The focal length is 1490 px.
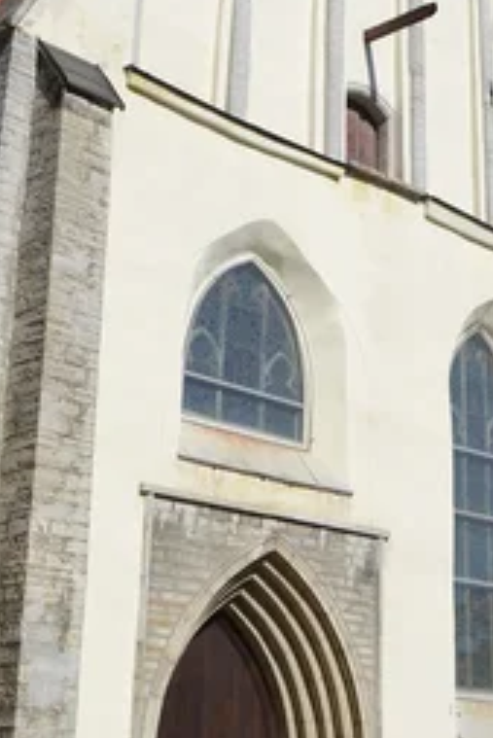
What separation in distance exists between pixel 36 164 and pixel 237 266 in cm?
249

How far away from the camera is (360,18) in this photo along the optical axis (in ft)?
49.2

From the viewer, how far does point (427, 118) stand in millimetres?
15424

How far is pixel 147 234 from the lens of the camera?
39.4ft

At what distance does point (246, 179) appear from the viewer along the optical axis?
42.8 ft

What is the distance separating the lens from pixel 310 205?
13607mm

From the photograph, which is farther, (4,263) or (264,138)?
(264,138)

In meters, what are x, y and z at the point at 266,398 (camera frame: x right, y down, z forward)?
(0.18, 0.25, 13.12)

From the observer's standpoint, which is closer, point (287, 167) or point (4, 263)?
point (4, 263)

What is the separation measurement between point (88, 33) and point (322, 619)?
5252mm

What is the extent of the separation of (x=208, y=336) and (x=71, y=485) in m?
2.55

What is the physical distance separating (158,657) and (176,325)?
8.52 feet

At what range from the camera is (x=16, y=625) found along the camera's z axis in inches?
399

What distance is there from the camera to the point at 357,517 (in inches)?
521

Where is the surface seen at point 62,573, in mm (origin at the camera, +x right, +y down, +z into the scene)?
(-1253, 1388, 10417)

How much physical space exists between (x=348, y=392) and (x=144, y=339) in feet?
8.31

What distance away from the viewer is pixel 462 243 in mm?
15170

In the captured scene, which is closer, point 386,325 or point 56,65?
point 56,65

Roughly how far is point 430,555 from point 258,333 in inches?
104

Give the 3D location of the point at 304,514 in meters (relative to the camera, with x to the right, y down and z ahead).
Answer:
(0.50, 1.23, 12.71)

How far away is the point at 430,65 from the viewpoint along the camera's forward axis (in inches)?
620
